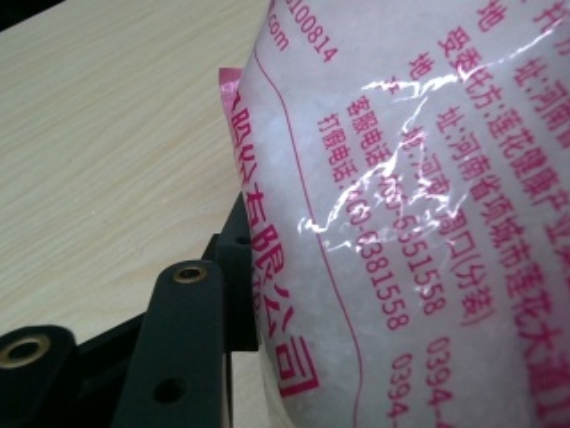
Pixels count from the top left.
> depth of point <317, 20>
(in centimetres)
8.5 cm
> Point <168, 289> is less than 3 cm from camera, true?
No
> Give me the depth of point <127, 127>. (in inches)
9.8 in
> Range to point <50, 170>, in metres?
0.242 m
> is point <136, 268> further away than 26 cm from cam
No
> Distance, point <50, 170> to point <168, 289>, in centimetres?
21.1 cm
